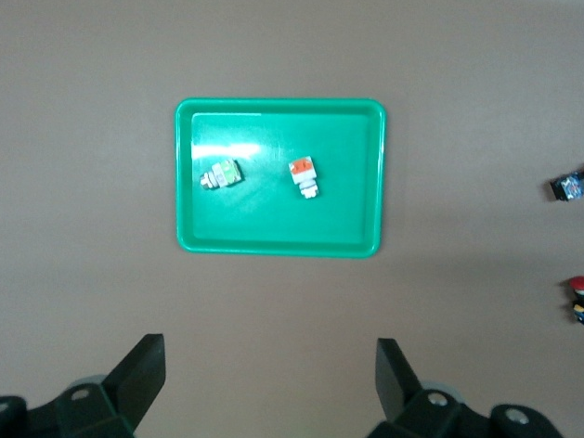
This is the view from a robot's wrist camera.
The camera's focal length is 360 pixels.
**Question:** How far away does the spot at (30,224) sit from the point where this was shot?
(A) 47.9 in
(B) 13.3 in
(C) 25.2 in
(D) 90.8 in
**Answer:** (C) 25.2 in

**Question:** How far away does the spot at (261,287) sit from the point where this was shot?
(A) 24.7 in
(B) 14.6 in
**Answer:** (A) 24.7 in

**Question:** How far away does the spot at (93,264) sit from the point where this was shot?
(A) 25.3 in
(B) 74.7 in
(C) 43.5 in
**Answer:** (A) 25.3 in

